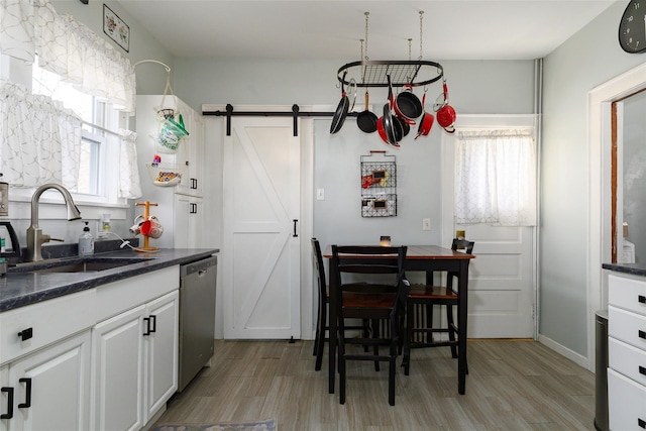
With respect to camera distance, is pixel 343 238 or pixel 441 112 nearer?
pixel 441 112

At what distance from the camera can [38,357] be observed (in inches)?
46.5

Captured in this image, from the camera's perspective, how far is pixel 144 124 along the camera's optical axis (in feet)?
9.75

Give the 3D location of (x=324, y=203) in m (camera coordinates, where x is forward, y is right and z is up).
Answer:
(3.76, 0.01, 0.12)

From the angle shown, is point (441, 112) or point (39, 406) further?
point (441, 112)

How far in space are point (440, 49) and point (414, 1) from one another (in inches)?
35.6

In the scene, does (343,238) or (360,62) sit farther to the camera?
(343,238)

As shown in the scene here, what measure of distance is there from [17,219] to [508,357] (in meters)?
3.52

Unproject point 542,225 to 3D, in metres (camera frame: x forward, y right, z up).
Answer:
(3.70, 2.09, -0.10)

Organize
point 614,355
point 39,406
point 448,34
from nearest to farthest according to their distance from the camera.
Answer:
1. point 39,406
2. point 614,355
3. point 448,34

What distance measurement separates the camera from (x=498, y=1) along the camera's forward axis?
2.74m

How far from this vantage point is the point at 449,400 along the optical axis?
2.46 metres

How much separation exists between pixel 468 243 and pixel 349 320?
1365 millimetres

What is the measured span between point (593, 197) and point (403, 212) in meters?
1.51

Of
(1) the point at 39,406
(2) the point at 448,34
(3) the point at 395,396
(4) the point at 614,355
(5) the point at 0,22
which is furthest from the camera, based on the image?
(2) the point at 448,34

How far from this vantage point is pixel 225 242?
12.2 feet

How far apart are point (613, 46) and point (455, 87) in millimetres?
1269

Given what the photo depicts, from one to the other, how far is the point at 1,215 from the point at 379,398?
7.35ft

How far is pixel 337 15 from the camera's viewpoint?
116 inches

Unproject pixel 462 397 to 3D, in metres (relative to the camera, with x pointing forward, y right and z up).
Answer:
(2.50, 0.90, -1.17)

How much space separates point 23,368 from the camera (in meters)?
1.12

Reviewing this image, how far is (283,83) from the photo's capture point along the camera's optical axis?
3.78 meters

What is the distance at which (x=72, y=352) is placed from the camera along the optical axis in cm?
135
